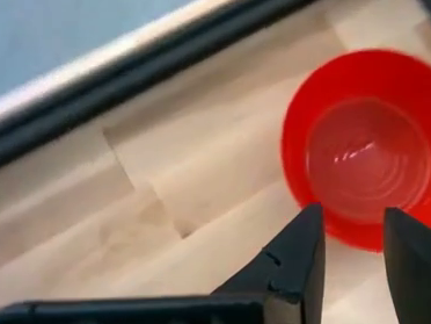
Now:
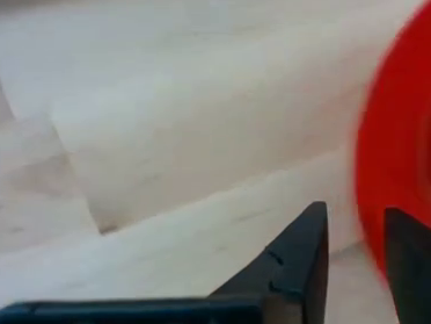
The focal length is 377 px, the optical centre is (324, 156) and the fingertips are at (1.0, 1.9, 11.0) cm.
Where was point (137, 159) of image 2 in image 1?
[194, 196]
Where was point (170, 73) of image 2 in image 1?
[204, 150]
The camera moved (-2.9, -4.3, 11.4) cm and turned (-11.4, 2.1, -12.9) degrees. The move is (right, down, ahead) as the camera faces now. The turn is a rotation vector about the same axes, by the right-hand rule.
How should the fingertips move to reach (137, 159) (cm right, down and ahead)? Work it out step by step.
Same point in image 1: (194, 196)
Lens distortion: small
With the camera's turn undone = (194, 196) rotated by (11.4, -2.1, 12.9) degrees = (180, 89)
Shift in y = 89 - 159 = -70 px
Pixels from centre = 89 - 156 = -67 px
Depth = (focal length * move down - pixels from centre * move ahead) / shift = (377 * (-4.3) - (-67) * 11.4) / (-70) = (-1621.1 - (-763.8)) / (-70) = -857.3 / (-70) = 12.2 cm
Right of the camera = (x - centre x) * depth / focal length = (137 - 324) * 12.2 / 377 = -6.1 cm
Down from the camera = (y - centre y) * depth / focal length = (159 - 156) * 12.2 / 377 = 0.1 cm
From the fingertips = (right, down, depth) - fingertips = (-6.1, 0.1, 12.2) - (1.0, 1.9, 11.0) = (-7.1, -1.8, 1.2) cm
Between the fingers? no
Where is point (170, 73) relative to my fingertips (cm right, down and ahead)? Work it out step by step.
Same point in image 1: (204, 150)
Lens distortion: small
With the camera's turn undone = (204, 150) rotated by (11.4, -2.1, 12.9) degrees = (198, 44)
Shift in y = 44 - 73 = -29 px
Pixels from centre = 44 - 156 = -112 px
Depth = (focal length * move down - pixels from centre * move ahead) / shift = (377 * (-4.3) - (-112) * 11.4) / (-29) = (-1621.1 - (-1276.8)) / (-29) = -344.3 / (-29) = 11.9 cm
Right of the camera = (x - centre x) * depth / focal length = (170 - 324) * 11.9 / 377 = -4.9 cm
Down from the camera = (y - centre y) * depth / focal length = (73 - 156) * 11.9 / 377 = -2.6 cm
From the fingertips = (right, down, depth) - fingertips = (-4.9, -2.6, 11.9) - (1.0, 1.9, 11.0) = (-5.9, -4.5, 0.9) cm
Between the fingers? no
